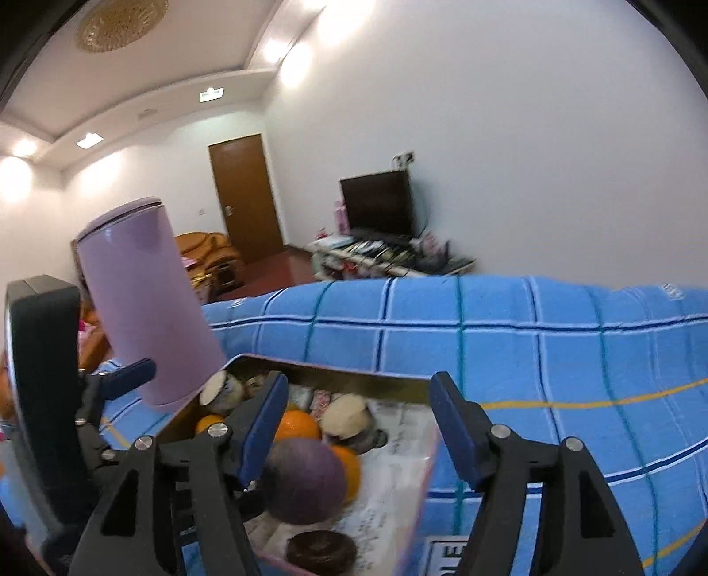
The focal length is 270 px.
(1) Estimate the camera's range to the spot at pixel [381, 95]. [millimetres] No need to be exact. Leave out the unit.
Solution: 1478
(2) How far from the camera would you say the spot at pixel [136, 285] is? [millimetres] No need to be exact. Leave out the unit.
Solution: 200
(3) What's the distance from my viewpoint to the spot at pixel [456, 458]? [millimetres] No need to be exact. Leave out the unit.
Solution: 74
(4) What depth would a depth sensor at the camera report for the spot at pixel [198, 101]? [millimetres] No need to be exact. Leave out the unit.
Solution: 2629
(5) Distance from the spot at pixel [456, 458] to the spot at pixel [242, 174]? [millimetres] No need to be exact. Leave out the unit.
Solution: 4551
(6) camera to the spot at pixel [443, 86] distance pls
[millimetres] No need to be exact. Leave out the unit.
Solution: 1089
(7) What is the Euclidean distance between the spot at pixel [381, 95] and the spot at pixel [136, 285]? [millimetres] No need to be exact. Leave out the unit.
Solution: 1969
